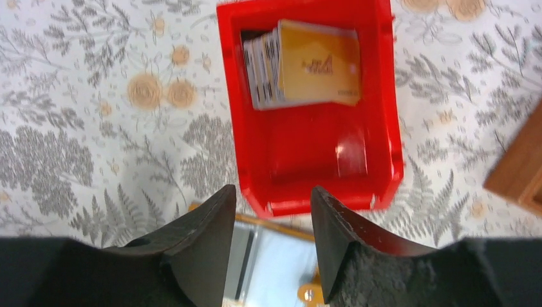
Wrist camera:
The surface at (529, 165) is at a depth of 8.8 in.
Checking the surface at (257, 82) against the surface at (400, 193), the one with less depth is the surface at (257, 82).
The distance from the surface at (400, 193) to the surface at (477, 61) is 5.5 in.
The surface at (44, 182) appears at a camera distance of 13.0 in.
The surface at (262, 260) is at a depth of 11.5 in.
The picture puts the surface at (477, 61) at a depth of 9.8 in.
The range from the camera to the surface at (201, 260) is 3.2 in.
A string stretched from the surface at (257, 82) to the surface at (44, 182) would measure 11.6 in.
